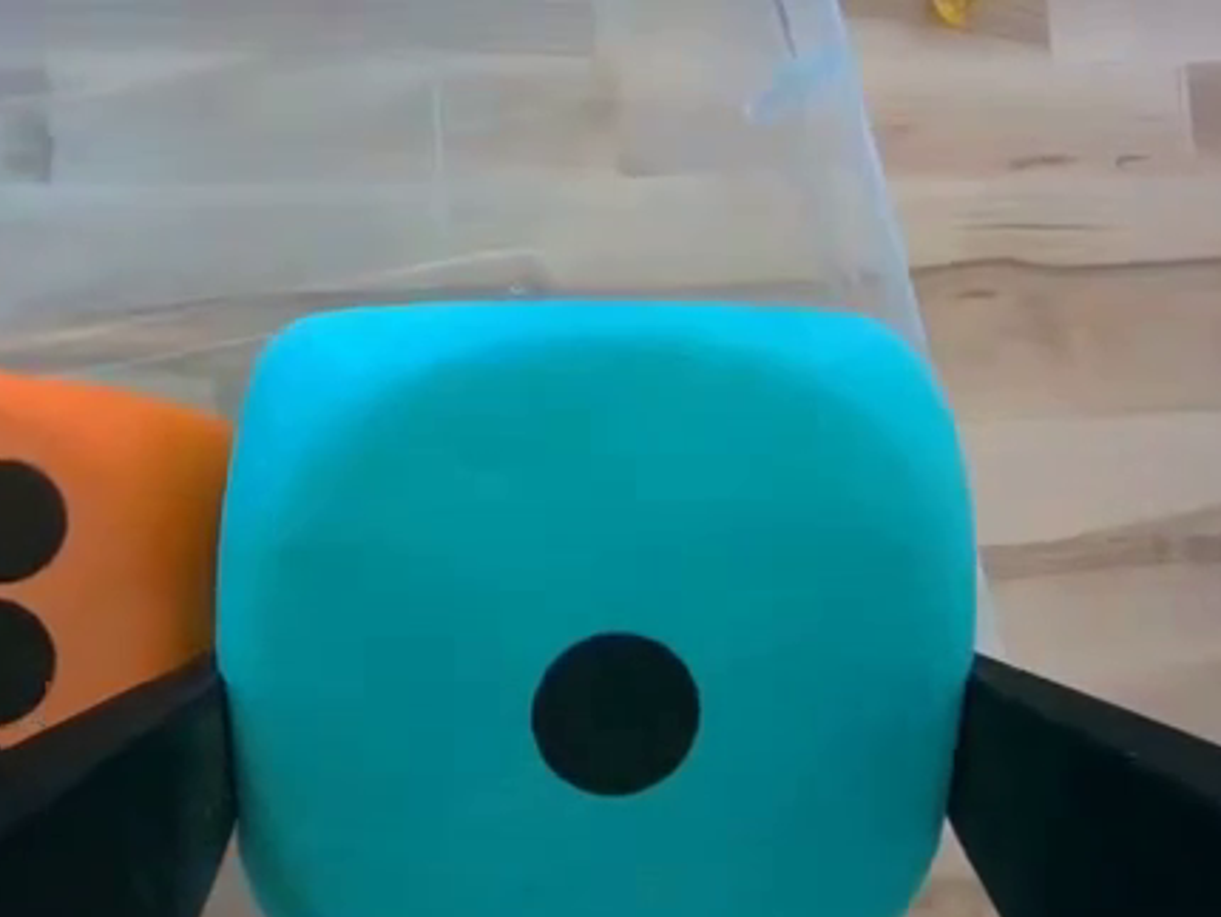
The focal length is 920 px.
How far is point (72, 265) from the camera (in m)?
0.286
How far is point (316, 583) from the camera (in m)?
0.091
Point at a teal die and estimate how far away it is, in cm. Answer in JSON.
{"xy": [597, 569], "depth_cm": 9.1}
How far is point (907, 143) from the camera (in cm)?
32.3
